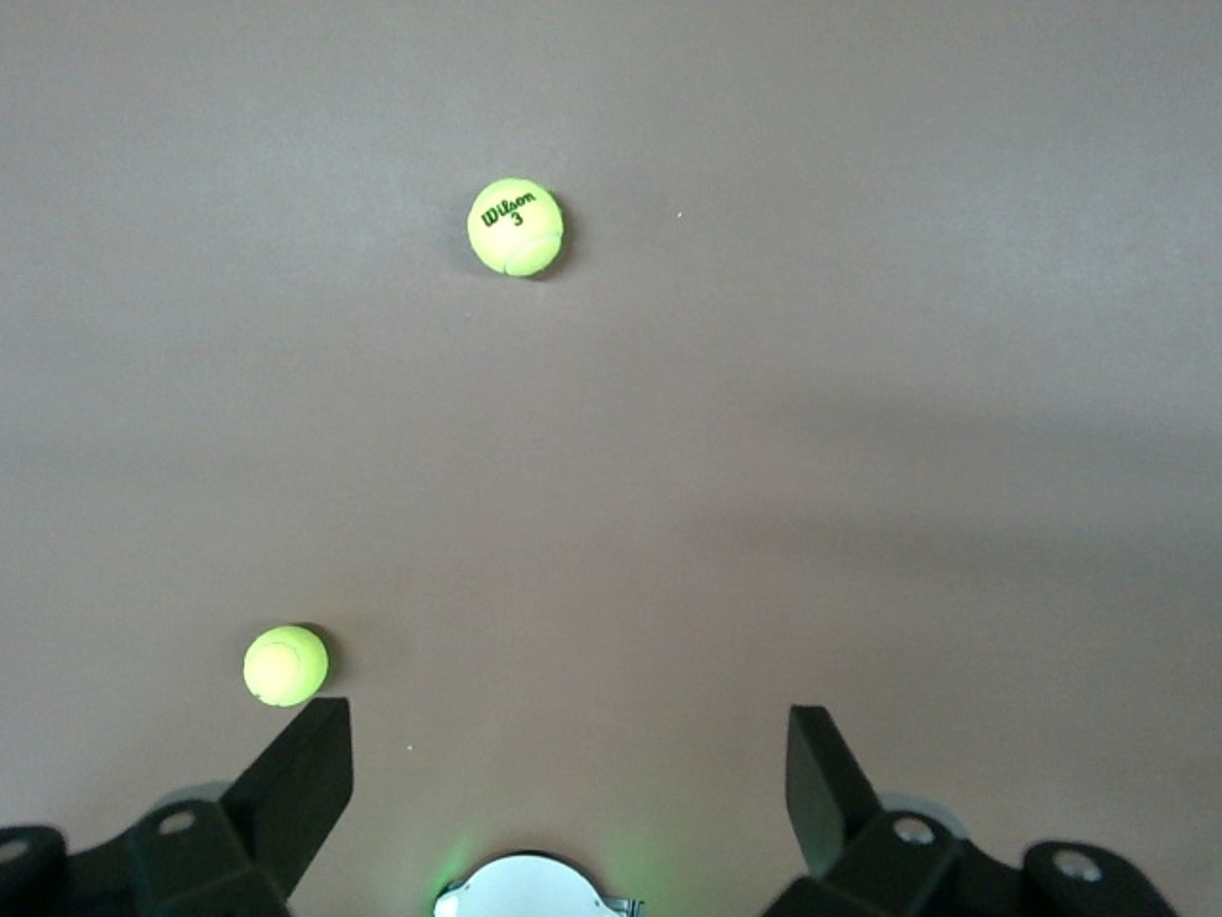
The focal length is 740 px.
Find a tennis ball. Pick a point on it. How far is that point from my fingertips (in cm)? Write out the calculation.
Where the fingertips would meet: at (570, 746), depth ≈ 16.4 cm
Tennis ball: at (516, 224), depth ≈ 51.9 cm
Forward = object depth - fingertip depth = 51.9 - 16.4 = 35.5 cm
Right of the fingertips ≈ -6.0 cm
Down from the fingertips ≈ -23.2 cm
Total distance = √(forward² + right² + down²) = √(35.5² + (-6.0)² + (-23.2)²) = 42.8 cm
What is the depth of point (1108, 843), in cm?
68.0
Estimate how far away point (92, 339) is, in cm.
61.3
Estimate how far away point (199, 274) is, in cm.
59.7
